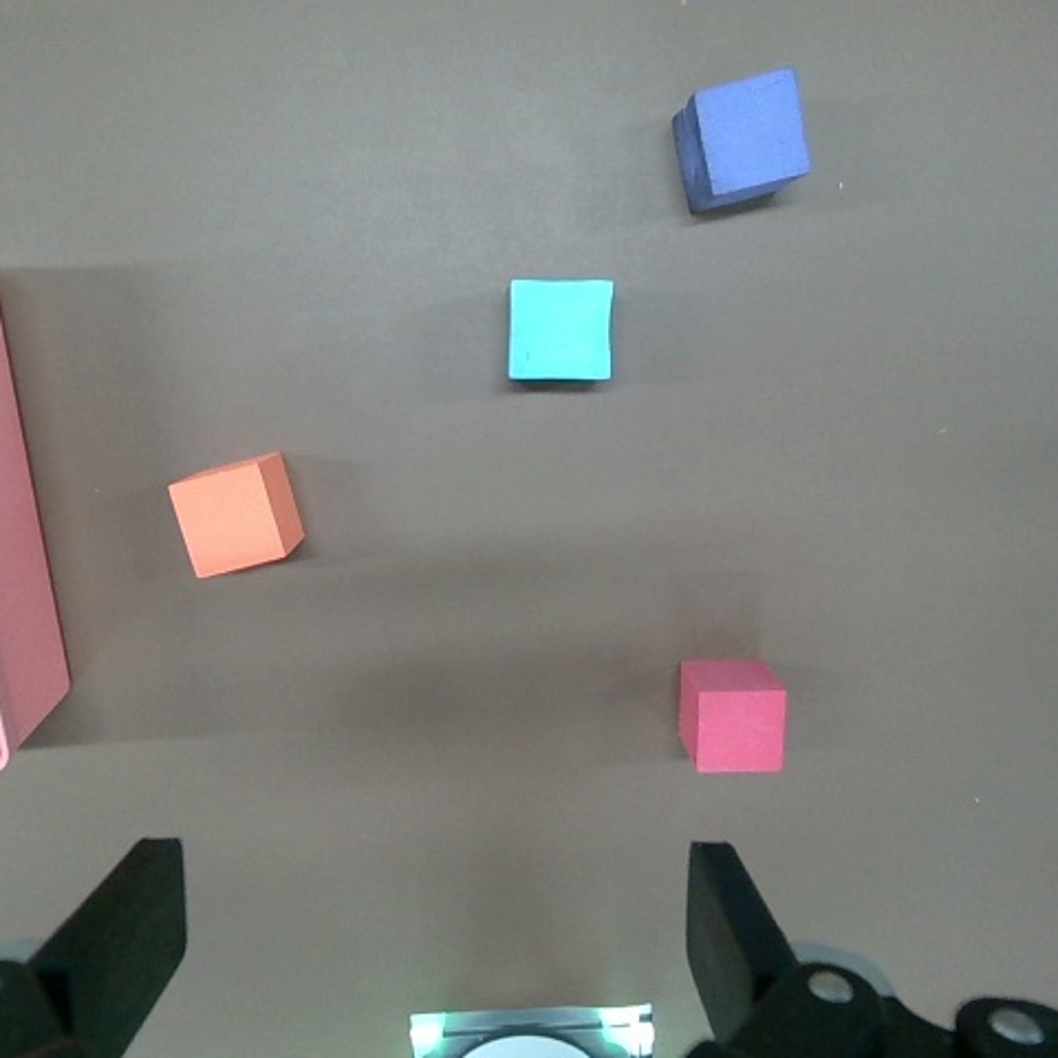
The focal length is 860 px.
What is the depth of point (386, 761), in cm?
63.8
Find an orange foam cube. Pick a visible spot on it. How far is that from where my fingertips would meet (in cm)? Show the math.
Where the fingertips would meet: pixel (440, 861), depth ≈ 16.4 cm
Orange foam cube: pixel (239, 519), depth ≈ 53.8 cm
Ahead = object depth − fingertip depth = 53.8 − 16.4 = 37.4 cm
Right of the fingertips ≈ -15.0 cm
Down from the fingertips ≈ -7.5 cm
Distance = √(ahead² + right² + down²) = √(37.4² + (-15.0)² + (-7.5)²) = 41.0 cm
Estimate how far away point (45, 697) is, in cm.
58.3
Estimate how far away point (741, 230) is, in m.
0.56
